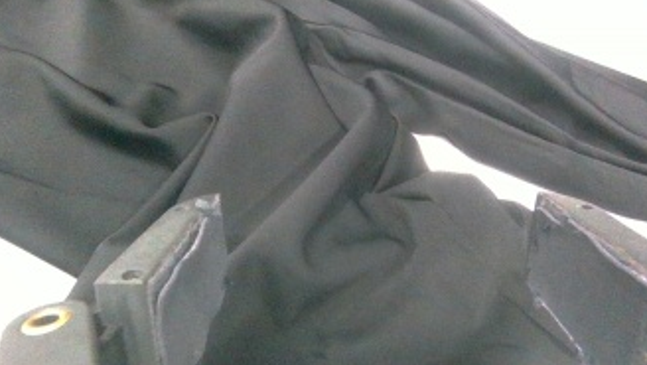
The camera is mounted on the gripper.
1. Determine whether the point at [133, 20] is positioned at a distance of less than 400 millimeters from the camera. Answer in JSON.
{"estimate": true}
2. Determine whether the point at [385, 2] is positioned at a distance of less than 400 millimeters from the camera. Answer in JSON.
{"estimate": true}
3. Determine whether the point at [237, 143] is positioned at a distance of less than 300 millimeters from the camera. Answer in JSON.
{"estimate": true}
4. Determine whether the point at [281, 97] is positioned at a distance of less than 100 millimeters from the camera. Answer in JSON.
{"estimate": false}
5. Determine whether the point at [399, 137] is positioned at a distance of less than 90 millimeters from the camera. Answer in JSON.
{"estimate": false}
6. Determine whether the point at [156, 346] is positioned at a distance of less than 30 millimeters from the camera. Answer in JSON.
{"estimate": false}
